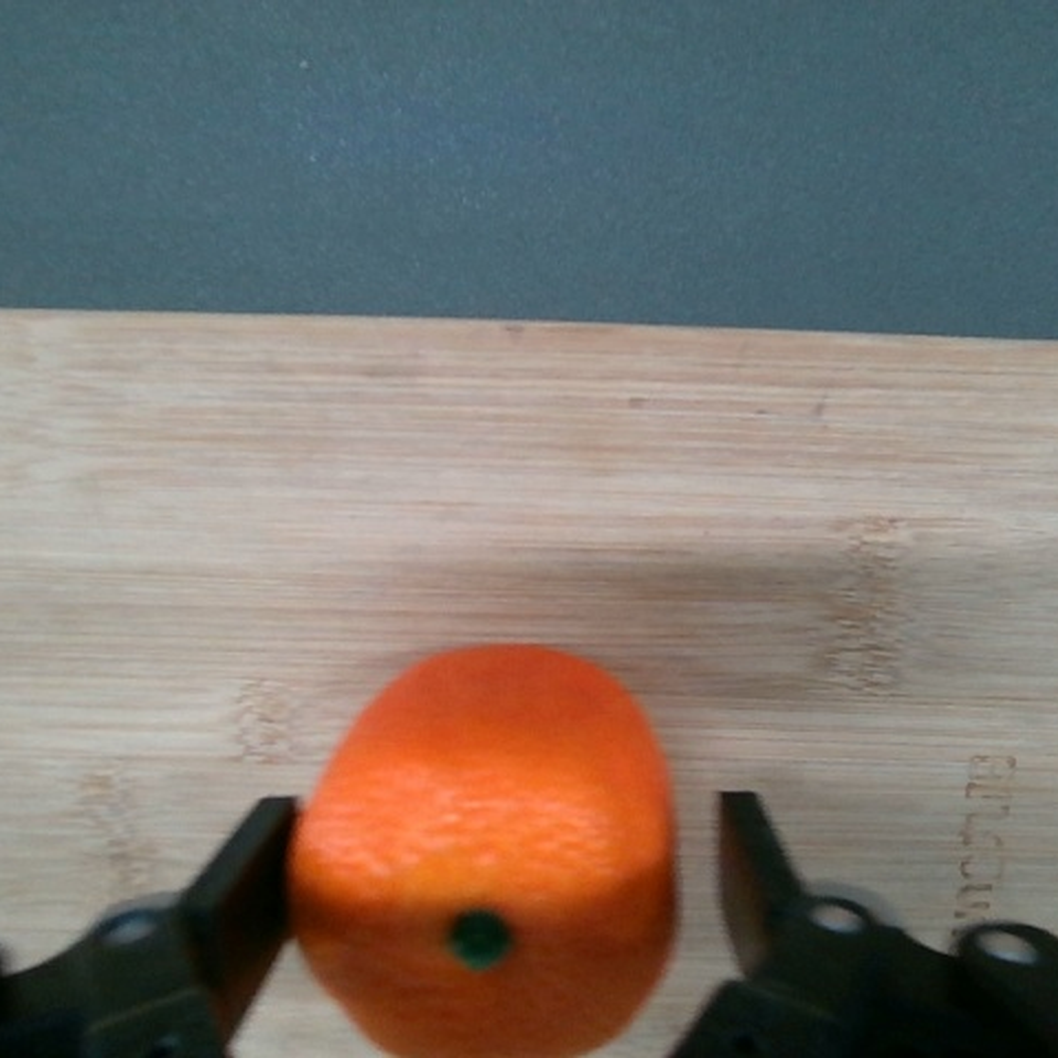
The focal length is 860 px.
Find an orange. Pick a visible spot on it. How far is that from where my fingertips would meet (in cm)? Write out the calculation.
Where the fingertips would meet: pixel (513, 861), depth ≈ 16.4 cm
Orange: pixel (483, 865), depth ≈ 11.8 cm
Forward = object depth - fingertip depth = 11.8 - 16.4 = -4.6 cm
Right of the fingertips ≈ -0.1 cm
Down from the fingertips ≈ -1.7 cm
Straight-line distance = sqrt(forward^2 + right^2 + down^2) = sqrt((-4.6)^2 + (-0.1)^2 + (-1.7)^2) = 4.9 cm
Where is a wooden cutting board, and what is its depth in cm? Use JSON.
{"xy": [155, 541], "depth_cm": 17.0}
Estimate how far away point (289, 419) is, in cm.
16.6
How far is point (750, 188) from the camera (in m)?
0.170
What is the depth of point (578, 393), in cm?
16.4
